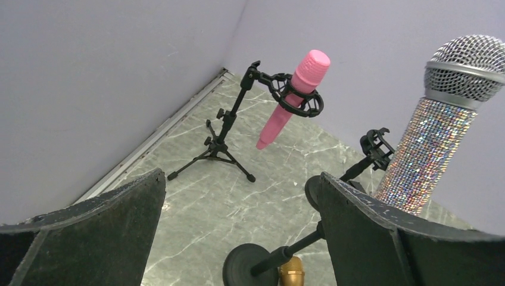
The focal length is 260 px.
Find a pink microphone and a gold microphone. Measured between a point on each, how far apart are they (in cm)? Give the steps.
Pink microphone: pixel (311, 71), depth: about 38.6 cm
Gold microphone: pixel (292, 272), depth: about 47.4 cm
Difference in the image plane: about 34.8 cm
Depth difference = 47.4 - 38.6 = 8.8 cm
Straight-line distance = sqrt(difference in the image plane^2 + depth difference^2) = sqrt(34.8^2 + 8.8^2) = 35.9 cm
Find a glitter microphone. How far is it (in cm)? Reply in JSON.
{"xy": [465, 67], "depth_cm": 17.3}
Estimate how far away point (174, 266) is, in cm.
44.7
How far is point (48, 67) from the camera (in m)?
0.268
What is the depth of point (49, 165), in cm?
36.0
